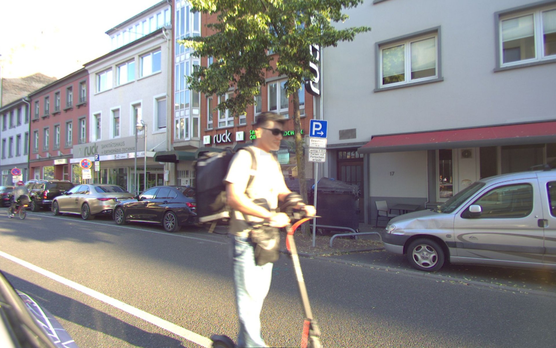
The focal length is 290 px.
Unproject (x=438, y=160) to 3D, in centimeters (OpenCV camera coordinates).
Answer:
(522, -37, 913)

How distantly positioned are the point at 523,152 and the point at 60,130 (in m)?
29.9

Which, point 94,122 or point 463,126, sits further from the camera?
point 94,122

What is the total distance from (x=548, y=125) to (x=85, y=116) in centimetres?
2585

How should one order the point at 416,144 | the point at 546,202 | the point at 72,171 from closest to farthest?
the point at 546,202, the point at 416,144, the point at 72,171

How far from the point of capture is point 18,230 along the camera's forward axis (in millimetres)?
8952

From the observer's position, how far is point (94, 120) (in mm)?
21203

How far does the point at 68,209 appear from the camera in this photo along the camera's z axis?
42.0 feet

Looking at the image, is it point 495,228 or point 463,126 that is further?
point 463,126

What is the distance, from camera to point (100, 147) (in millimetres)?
18076

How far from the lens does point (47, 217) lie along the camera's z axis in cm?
1329

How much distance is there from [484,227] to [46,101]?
3343 centimetres

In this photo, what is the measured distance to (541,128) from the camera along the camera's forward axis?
22.2 feet

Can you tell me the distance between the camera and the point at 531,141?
6.30m

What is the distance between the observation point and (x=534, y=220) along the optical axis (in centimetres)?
426

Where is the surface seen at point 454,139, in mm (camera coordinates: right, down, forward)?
(4529, -802, 7223)

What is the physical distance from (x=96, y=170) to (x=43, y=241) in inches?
600

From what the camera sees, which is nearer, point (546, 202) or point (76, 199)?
point (546, 202)

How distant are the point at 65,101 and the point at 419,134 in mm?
26809

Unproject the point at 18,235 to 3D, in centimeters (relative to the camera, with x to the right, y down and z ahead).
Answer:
(-715, 171, 809)

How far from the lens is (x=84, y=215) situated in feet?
39.2

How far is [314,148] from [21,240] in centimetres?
773

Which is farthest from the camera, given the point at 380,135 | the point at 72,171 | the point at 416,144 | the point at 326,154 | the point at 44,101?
the point at 44,101
